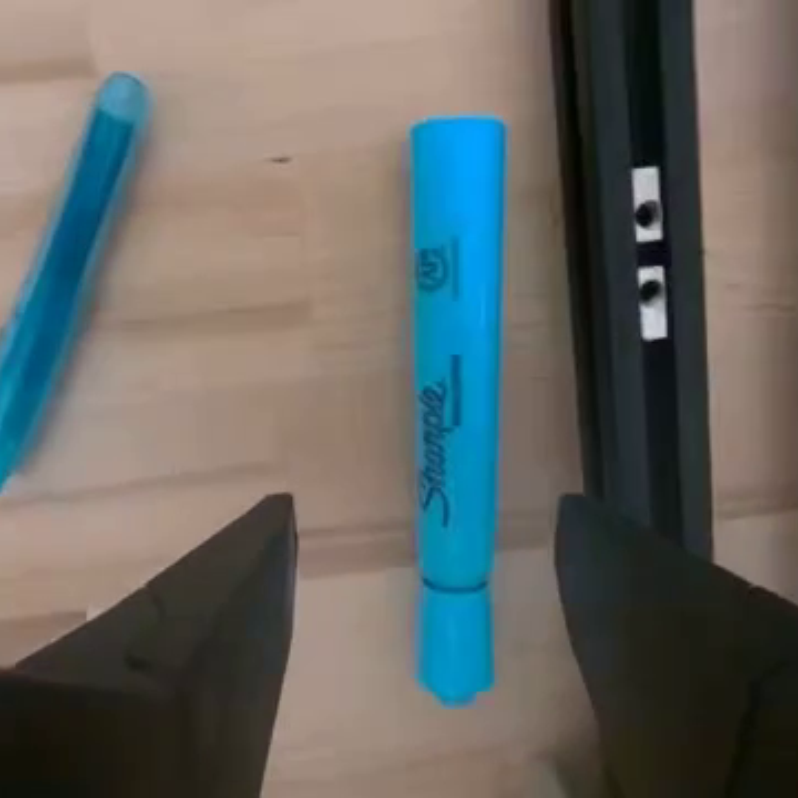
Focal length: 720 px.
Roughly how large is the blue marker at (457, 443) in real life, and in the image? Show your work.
Real span: about 12.1 cm
Edges: (457, 118), (457, 703)
Span in the image = 703 - 118 = 585 px
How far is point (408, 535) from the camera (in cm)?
16.6
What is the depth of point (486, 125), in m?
0.135
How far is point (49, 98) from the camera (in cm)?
14.5
